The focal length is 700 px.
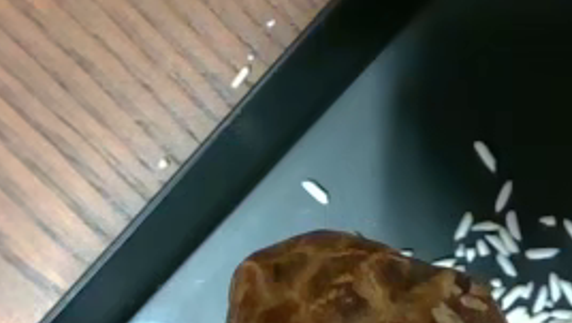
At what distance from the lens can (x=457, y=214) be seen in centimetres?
14.7

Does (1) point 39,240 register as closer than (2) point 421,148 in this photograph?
No

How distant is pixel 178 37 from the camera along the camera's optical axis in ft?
0.505

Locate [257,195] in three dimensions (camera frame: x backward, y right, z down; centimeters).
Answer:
(-15.5, -0.6, 0.8)

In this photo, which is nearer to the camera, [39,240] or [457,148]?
[457,148]

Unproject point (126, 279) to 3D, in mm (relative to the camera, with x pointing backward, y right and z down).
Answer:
(-158, -35, 26)

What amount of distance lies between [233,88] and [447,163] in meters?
0.049

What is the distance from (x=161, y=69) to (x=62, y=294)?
57 millimetres

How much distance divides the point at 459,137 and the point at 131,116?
0.072 meters

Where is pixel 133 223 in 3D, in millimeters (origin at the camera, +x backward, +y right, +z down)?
(-153, -32, 13)

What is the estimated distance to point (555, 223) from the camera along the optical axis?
0.144m

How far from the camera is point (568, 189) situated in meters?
0.142

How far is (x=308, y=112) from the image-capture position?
148 mm

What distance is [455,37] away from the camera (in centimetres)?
14.3

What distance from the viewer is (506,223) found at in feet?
0.478

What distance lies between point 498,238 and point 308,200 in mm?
42

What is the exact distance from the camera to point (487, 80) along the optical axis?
0.468 ft

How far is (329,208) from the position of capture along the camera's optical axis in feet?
0.498

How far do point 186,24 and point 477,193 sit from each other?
2.83 inches

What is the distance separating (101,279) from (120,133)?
0.105 ft
